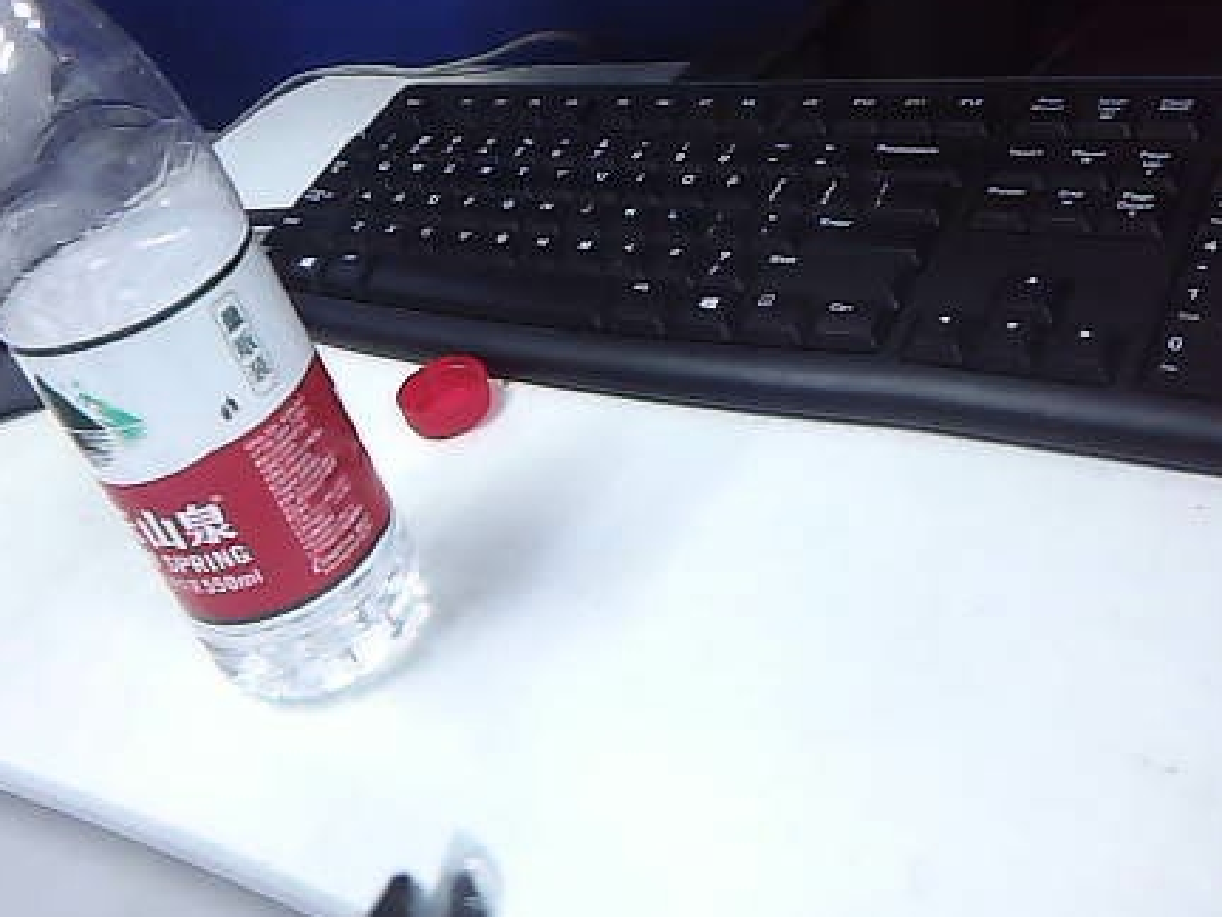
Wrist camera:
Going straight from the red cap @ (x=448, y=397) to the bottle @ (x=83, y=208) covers 8 in.
